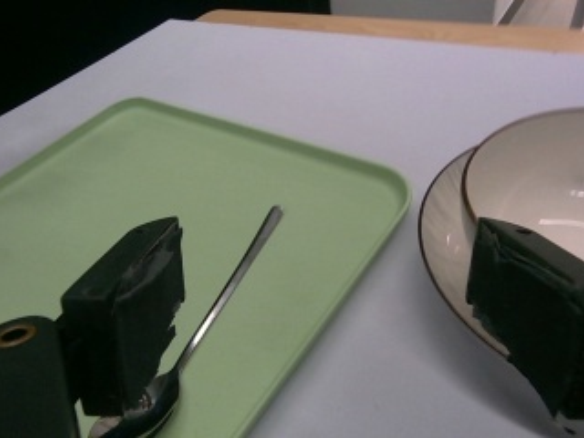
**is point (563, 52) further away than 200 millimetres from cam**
yes

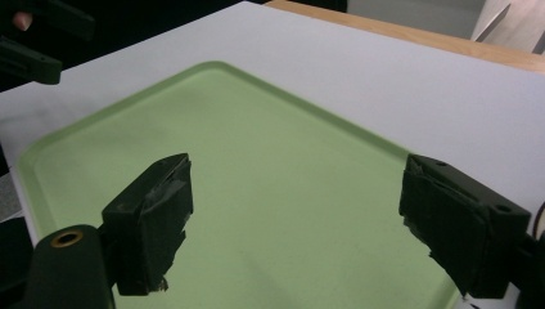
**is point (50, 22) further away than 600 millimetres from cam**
no

